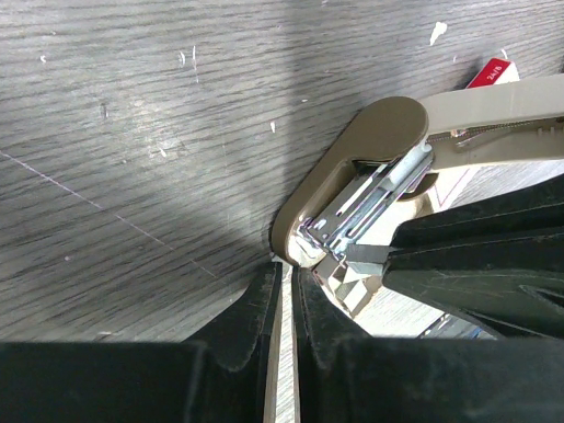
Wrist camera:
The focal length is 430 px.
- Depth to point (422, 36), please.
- 15.6 centimetres
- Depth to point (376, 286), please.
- 19.4 centimetres
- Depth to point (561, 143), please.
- 12.6 centimetres
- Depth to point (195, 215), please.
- 11.9 centimetres
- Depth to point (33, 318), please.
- 9.9 centimetres
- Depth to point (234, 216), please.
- 12.9 centimetres
